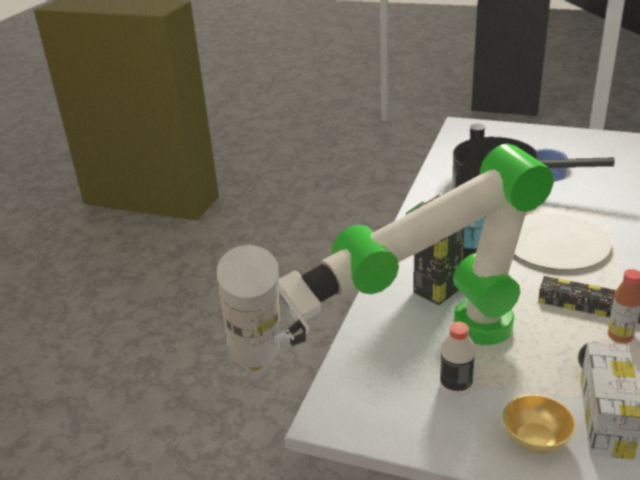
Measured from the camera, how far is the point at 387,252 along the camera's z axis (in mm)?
1221

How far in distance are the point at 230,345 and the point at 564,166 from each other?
3.049ft

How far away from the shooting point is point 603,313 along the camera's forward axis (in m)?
1.42

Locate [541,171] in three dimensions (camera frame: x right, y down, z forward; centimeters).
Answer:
(36.1, -11.2, 121.7)

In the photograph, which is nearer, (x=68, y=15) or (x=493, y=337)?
(x=493, y=337)

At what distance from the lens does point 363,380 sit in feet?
4.31

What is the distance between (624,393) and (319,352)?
4.591 ft

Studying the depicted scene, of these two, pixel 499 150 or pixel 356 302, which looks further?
pixel 356 302

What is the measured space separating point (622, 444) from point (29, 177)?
319.9 cm

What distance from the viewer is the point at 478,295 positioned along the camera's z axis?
51.95 inches

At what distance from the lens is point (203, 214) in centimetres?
324.6

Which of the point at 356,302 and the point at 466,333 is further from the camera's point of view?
the point at 356,302

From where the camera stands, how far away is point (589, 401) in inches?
46.44

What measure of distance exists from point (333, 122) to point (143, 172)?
4.022 ft

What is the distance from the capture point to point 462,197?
4.063 feet

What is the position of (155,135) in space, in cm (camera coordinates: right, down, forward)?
(-66.8, -42.4, 303.4)

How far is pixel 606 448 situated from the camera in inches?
44.60
